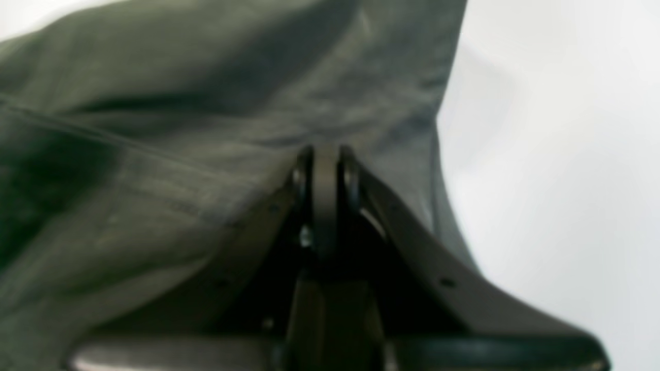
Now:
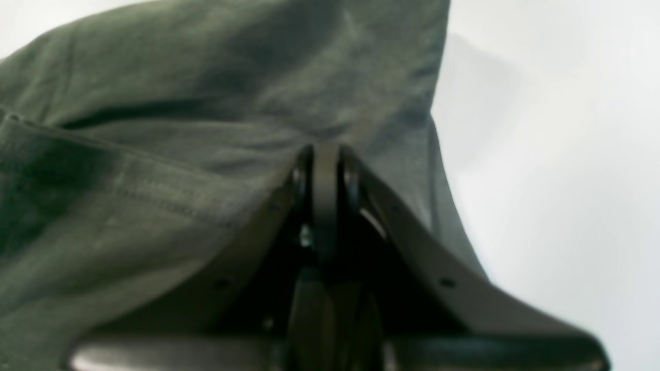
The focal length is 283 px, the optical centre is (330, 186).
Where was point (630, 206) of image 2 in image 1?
[592, 181]
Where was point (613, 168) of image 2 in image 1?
[580, 147]
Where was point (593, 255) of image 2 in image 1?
[559, 220]
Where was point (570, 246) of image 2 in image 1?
[540, 212]
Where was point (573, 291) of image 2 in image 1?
[540, 250]
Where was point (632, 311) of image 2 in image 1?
[589, 268]
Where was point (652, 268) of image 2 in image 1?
[608, 233]
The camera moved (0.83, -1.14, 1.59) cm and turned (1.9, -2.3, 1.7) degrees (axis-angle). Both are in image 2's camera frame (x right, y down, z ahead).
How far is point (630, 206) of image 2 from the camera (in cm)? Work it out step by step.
In image 1: (592, 181)
Lens distortion: small
With the camera's turn undone = (592, 181) rotated by (-1.9, 2.3, -1.7) degrees = (614, 182)
Shift in y = 182 - 206 = -24 px
Pixels from centre = 182 - 186 = -4 px
Depth = (focal length * move down - pixels from centre * move ahead) / shift = (283 * (-1.14) - (-4) * 1.59) / (-24) = (-322.62 - (-6.36)) / (-24) = -316.26 / (-24) = 13.2 cm
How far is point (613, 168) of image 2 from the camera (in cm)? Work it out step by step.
In image 1: (580, 147)
Lens distortion: small
With the camera's turn undone = (580, 147) rotated by (-1.9, 2.3, -1.7) degrees = (599, 147)
Shift in y = 147 - 168 = -21 px
Pixels from centre = 147 - 186 = -39 px
Depth = (focal length * move down - pixels from centre * move ahead) / shift = (283 * (-1.14) - (-39) * 1.59) / (-21) = (-322.62 - (-62.01)) / (-21) = -260.61 / (-21) = 12.4 cm
